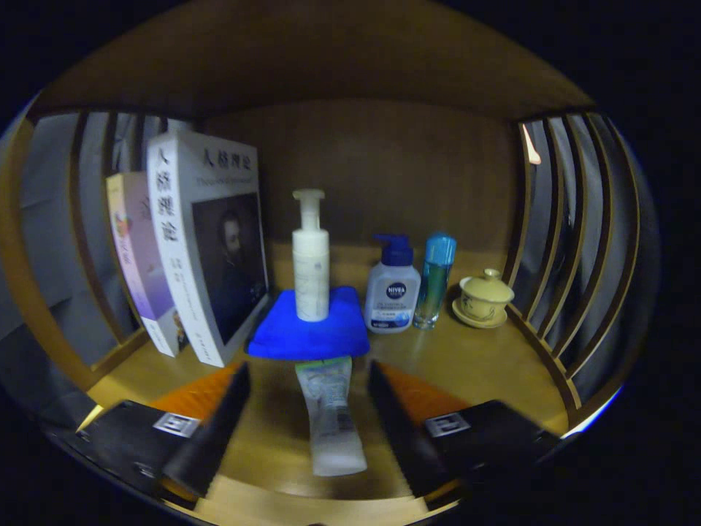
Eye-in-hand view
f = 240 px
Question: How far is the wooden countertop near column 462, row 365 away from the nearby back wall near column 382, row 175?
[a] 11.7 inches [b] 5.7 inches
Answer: a

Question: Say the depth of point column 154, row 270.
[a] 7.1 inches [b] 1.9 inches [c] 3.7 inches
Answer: a

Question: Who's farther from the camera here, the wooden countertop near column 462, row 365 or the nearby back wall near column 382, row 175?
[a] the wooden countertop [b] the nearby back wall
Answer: b

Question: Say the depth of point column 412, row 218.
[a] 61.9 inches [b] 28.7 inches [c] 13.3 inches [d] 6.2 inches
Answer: c

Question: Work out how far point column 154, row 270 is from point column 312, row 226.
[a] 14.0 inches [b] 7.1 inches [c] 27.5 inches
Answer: b

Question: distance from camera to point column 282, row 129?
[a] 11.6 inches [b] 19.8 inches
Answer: a

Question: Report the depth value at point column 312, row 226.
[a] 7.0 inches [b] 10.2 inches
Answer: b

